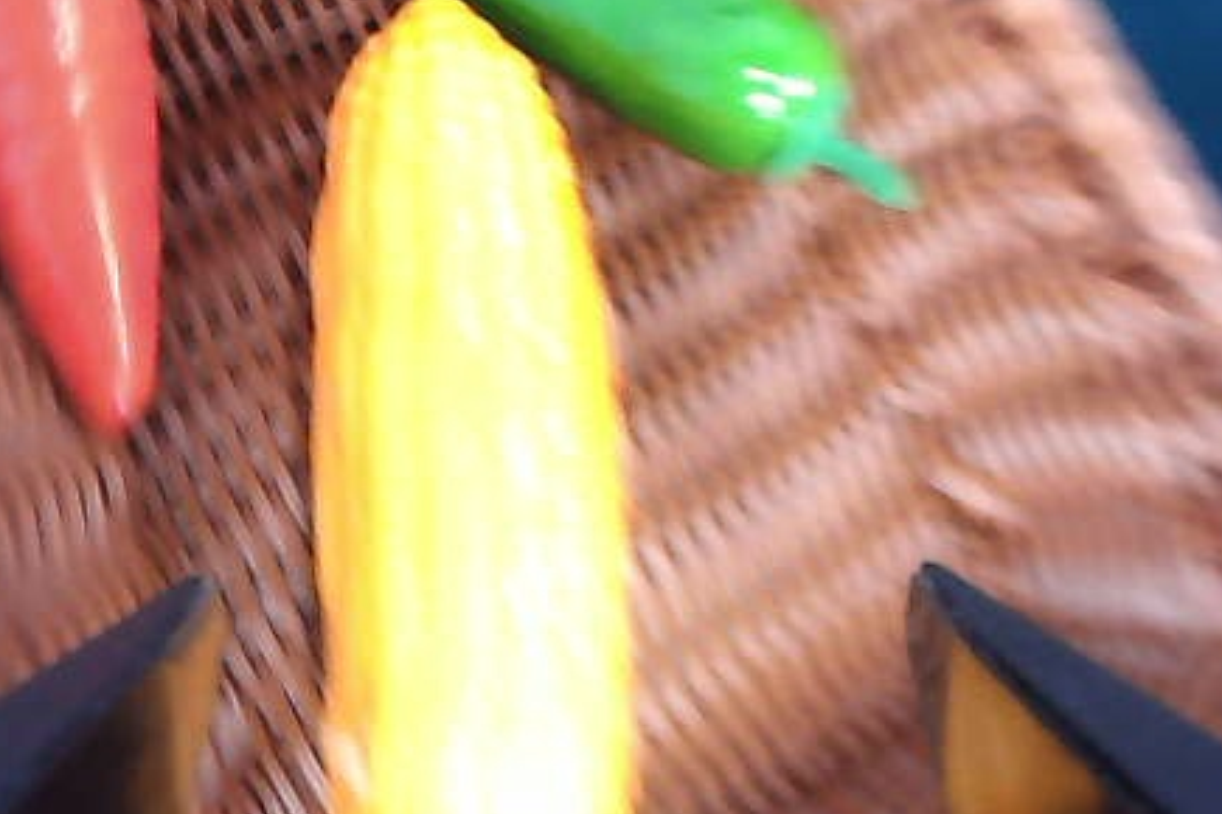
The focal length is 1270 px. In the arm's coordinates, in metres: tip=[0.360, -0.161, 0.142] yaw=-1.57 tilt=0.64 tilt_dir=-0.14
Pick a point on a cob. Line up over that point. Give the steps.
Cob: pixel (549, 750)
Spot straight below the gripper: (534, 622)
Error right in the picture ≈ 0.002 m
Error up in the picture ≈ -0.017 m
Picture right, in the arm's axes = (cos(yaw), sin(yaw)) = (cos(-1.57), sin(-1.57)) = (0.001, -1.000)
Picture up, in the arm's axes = (-sin(yaw), cos(yaw)) = (1.000, 0.001)
Move = error right × picture right + error up × picture up = 0.002 × (0.001, -1.000) + (-0.017) × (1.000, 0.001) = (-0.017, -0.002) m
New position = tip + move = (0.360, -0.161) + (-0.017, -0.002) = (0.343, -0.163) m
Distance to move = √((-0.017)² + (-0.002)²) = 0.017 m
Lined up already (within 0.02 m)? 0.017 < 0.02, so yes
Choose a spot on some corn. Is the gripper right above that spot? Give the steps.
Corn: pixel (467, 498)
Spot straight below the gripper: (534, 622)
Error right in the picture ≈ -0.010 m
Error up in the picture ≈ 0.017 m
Picture right, in the arm's axes = (cos(yaw), sin(yaw)) = (cos(-1.57), sin(-1.57)) = (0.001, -1.000)
Picture up, in the arm's axes = (-sin(yaw), cos(yaw)) = (1.000, 0.001)
Move = error right × picture right + error up × picture up = -0.010 × (0.001, -1.000) + 0.017 × (1.000, 0.001) = (0.017, 0.010) m
New position = tip + move = (0.360, -0.161) + (0.017, 0.010) = (0.377, -0.151) m
Distance to move = √(0.017² + 0.010²) = 0.01972 m
Lined up (within 0.02 m)? 0.01972 < 0.02, so yes
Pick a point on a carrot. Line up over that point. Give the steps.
Carrot: pixel (29, 18)
Spot straight below the gripper: (534, 622)
Error right in the picture ≈ -0.079 m
Error up in the picture ≈ 0.091 m
Picture right, in the arm's axes = (cos(yaw), sin(yaw)) = (cos(-1.57), sin(-1.57)) = (0.001, -1.000)
Picture up, in the arm's axes = (-sin(yaw), cos(yaw)) = (1.000, 0.001)
Move = error right × picture right + error up × picture up = -0.079 × (0.001, -1.000) + 0.091 × (1.000, 0.001) = (0.091, 0.079) m
New position = tip + move = (0.360, -0.161) + (0.091, 0.079) = (0.451, -0.082) m
Distance to move = √(0.091² + 0.079²) = 0.121 m
Lined up already (within 0.02 m)? 0.121 ≥ 0.02, so no
